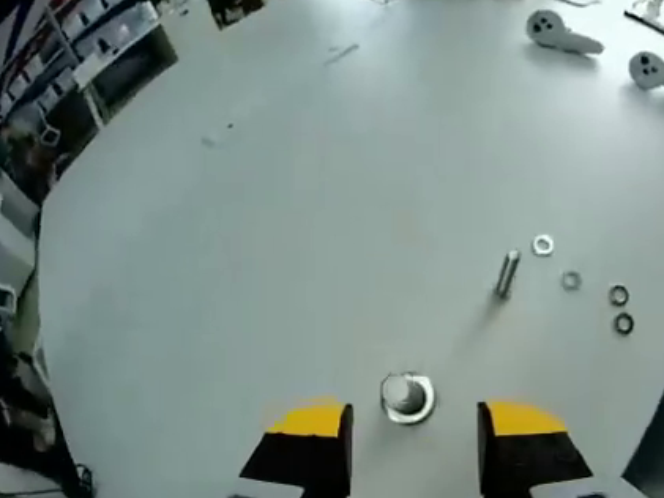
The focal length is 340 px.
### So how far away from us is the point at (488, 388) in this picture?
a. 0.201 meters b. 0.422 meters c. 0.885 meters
a.

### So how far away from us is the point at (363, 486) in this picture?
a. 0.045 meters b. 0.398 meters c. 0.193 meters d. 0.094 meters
c.

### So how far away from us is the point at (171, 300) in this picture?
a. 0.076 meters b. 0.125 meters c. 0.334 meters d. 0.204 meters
c.

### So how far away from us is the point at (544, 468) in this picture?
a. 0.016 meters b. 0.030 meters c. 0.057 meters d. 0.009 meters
c.

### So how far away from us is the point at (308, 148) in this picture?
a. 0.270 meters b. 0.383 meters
b.

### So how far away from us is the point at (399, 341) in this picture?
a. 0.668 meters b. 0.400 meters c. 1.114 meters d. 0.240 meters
d.

